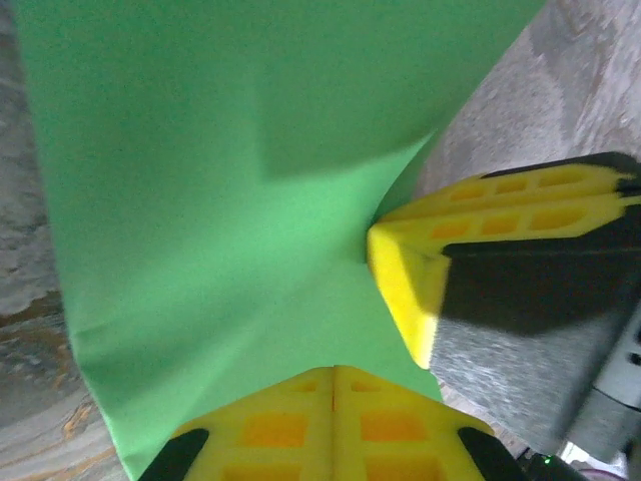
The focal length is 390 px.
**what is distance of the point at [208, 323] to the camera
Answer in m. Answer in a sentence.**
It's 0.095 m away.

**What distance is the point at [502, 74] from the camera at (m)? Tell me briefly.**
Depth: 0.132 m.

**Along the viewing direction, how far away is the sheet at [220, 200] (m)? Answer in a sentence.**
It's roughly 0.084 m from the lens.

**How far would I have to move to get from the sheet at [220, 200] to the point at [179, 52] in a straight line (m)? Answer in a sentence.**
It's about 0.029 m.

